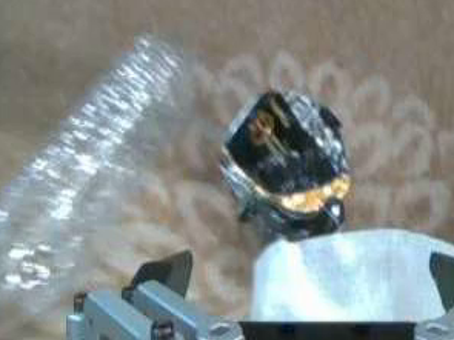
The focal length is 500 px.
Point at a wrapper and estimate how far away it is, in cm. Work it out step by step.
Position in the image: (285, 162)
Edges: (221, 147), (352, 178)
Size in pixels = √((352 - 221)² + (178 - 147)²) = 135 px
True size ≈ 9.4 cm
Depth = focal length · true size / size in pixels = 500 · 9.4 / 135 = 34.8 cm
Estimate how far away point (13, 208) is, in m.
0.287
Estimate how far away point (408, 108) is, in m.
0.467
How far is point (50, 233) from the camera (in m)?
0.295
